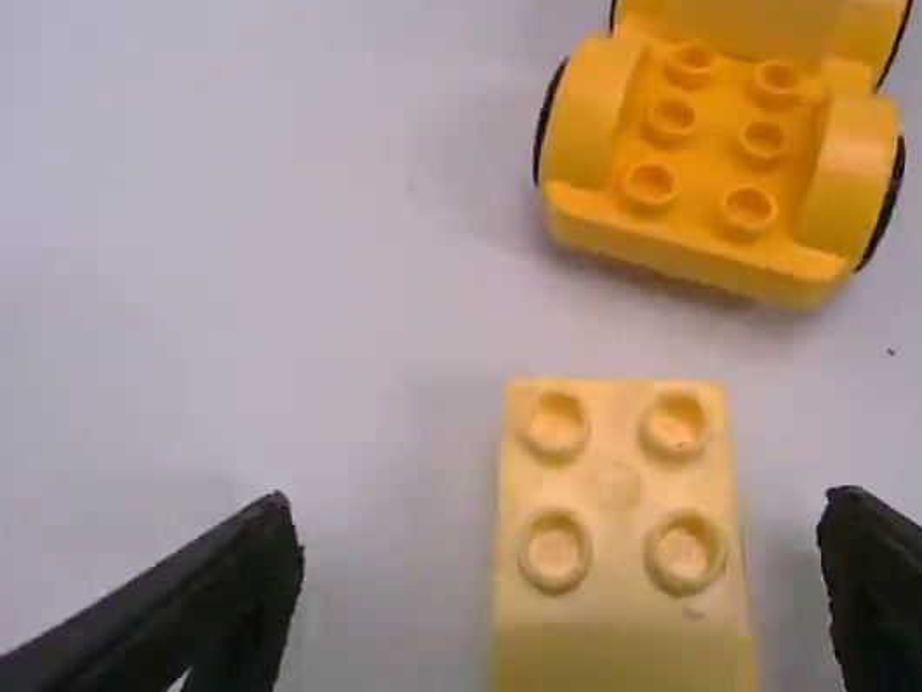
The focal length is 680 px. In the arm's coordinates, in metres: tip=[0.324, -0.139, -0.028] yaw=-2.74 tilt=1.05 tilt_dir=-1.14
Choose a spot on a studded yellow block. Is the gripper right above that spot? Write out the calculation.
Studded yellow block: pixel (616, 625)
Going straight down, the gripper lands at: (561, 527)
Gap right in the picture ≈ 0.006 m
Gap up in the picture ≈ -0.014 m
Picture right, in the arm's axes = (cos(yaw), sin(yaw)) = (cos(-2.74), sin(-2.74)) = (-0.920, -0.391)
Picture up, in the arm's axes = (-sin(yaw), cos(yaw)) = (0.391, -0.920)
Move = gap right × picture right + gap up × picture up = 0.006 × (-0.920, -0.391) + (-0.014) × (0.391, -0.920) = (-0.011, 0.011) m
Goal = tip + move = (0.324, -0.139) + (-0.011, 0.011) = (0.313, -0.128) m
Length of the move = √((-0.011)² + 0.011²) = 0.016 m
Lined up (within 0.02 m)? 0.016 < 0.02, so yes
